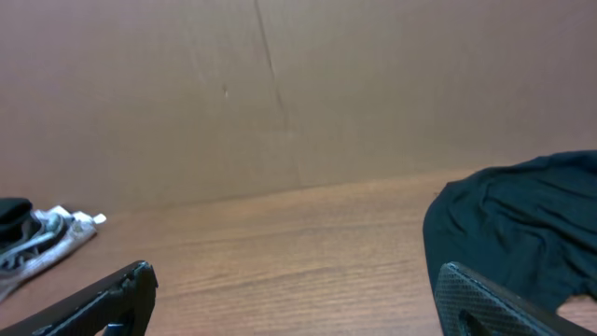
Which way should I jog the tool to line it up with the black fabric at (510, 224), left or right? Answer in a sentence. To line up with the black fabric at (510, 224), the gripper must shift right.
I need the approach-axis distance from the fingertips to the black fabric at (510, 224). No need to be exact. Answer in a sentence. Along where the gripper points, the separation between its tips and the black fabric at (510, 224) is 27 cm.
